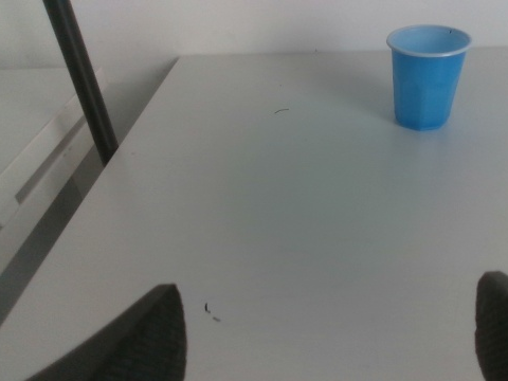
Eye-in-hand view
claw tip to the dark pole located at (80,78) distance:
15.0 inches
